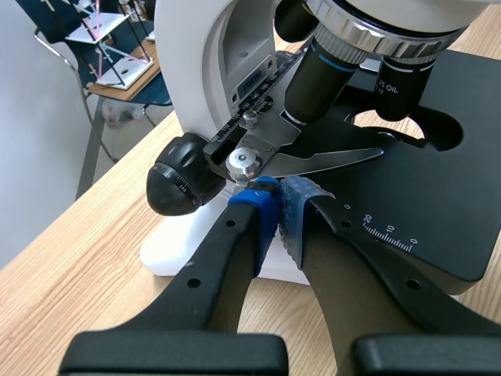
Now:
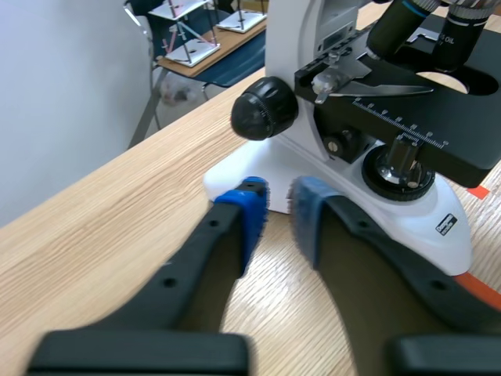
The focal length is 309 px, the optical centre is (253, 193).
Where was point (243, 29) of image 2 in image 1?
hidden
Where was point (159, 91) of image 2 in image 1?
[101, 115]
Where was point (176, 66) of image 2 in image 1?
[110, 91]
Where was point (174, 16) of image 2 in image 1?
[94, 39]
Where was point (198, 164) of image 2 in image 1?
[136, 226]
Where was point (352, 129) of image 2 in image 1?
hidden
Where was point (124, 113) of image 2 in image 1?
[65, 149]
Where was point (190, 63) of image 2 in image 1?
[124, 85]
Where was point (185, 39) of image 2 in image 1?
[111, 61]
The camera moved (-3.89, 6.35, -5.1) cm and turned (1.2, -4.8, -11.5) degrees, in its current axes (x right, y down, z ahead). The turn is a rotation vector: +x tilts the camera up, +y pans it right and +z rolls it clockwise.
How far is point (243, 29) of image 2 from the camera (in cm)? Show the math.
Match in image 1: hidden, so can't triangulate
Depth ≈ 119.3 cm
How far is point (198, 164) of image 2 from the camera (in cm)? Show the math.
Match in image 1: (136, 226)
Lens distortion: small
Corrected for the turn = (136, 226) rotated by (-1.2, 4.8, 11.5) degrees = (160, 211)
Disparity in y = 211 − 164 = 47 px
Pixels from centre = 211 − 193 = 18 px
Depth = (focal length × move down − pixels from centre × move ahead) / disparity = (309 × 6.35 − 18 × (-5.1)) / 47 = (1962.15 − (-91.8)) / 47 = 2053.95 / 47 = 43.7 cm
